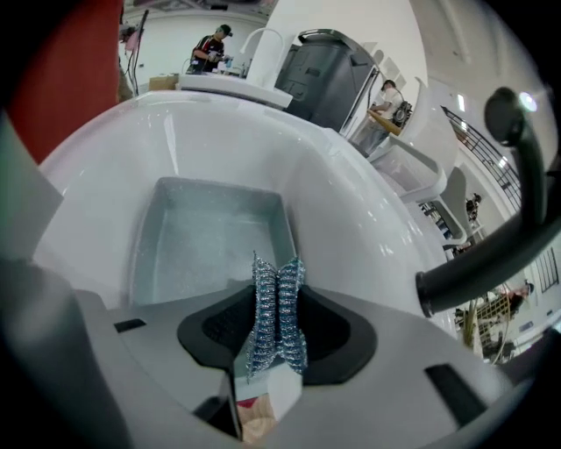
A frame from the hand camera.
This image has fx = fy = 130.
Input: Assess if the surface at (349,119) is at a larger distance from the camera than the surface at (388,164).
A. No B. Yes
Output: B
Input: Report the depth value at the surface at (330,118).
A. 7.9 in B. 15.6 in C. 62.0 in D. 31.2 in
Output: D
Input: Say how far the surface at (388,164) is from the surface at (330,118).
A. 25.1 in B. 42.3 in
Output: A
